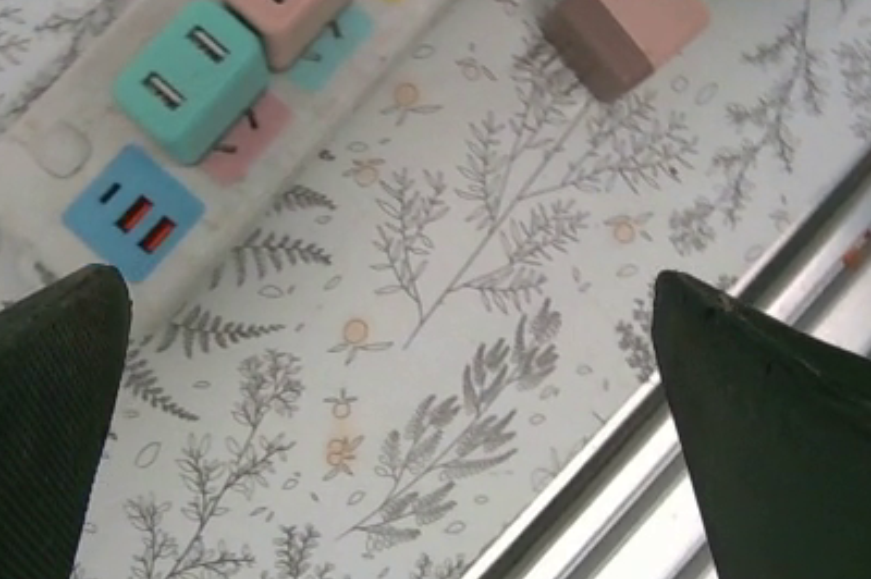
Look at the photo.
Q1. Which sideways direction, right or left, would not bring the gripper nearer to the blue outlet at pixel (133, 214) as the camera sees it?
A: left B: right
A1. B: right

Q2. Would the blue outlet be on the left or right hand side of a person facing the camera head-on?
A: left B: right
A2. B: right

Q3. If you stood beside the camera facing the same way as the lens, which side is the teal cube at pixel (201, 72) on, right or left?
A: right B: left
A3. B: left

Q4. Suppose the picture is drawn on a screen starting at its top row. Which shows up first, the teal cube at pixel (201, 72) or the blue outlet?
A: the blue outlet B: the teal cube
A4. B: the teal cube

